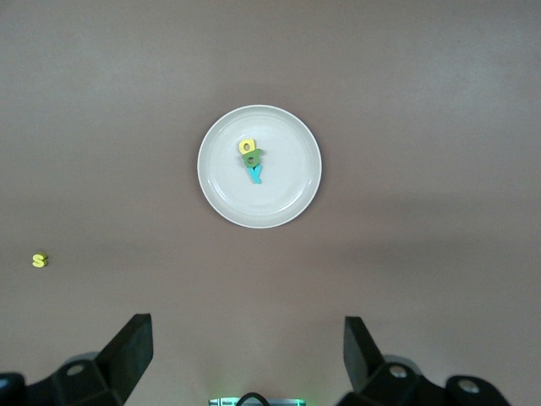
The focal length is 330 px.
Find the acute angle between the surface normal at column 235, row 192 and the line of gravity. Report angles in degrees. 3
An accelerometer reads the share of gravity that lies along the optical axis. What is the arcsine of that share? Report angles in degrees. 77
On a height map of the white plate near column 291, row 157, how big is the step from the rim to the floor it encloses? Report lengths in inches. 0.8
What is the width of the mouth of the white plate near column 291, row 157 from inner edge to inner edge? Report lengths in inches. 7.1
